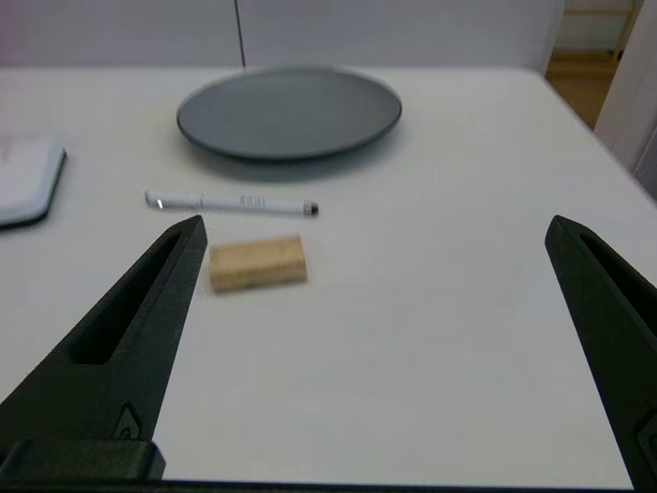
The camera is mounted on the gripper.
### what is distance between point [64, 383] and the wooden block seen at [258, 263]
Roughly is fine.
roughly 0.19 metres

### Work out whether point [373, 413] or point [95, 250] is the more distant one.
Point [95, 250] is the more distant one.

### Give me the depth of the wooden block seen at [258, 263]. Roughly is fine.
0.26 metres, roughly.

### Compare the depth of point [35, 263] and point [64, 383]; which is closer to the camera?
It looks like point [64, 383] is nearer.

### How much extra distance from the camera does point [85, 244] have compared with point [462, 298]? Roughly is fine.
Point [85, 244] sits 0.05 metres further back.

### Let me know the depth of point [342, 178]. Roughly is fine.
I'd say 0.37 metres.

